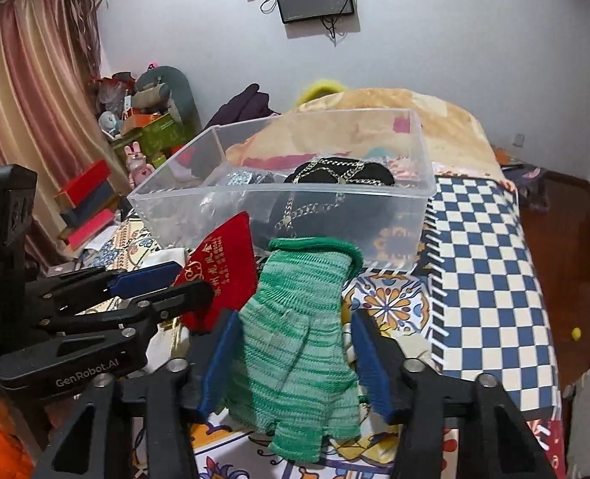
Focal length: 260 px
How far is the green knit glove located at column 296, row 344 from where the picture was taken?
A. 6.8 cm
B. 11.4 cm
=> B
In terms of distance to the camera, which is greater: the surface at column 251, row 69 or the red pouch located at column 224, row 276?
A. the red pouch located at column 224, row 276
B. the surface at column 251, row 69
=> B
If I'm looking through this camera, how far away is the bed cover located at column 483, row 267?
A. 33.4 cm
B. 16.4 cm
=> B
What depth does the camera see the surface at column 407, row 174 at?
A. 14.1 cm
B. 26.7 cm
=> B
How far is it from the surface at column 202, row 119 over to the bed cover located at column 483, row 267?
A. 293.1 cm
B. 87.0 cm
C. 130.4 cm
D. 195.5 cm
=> D
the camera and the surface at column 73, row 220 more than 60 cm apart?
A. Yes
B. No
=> A
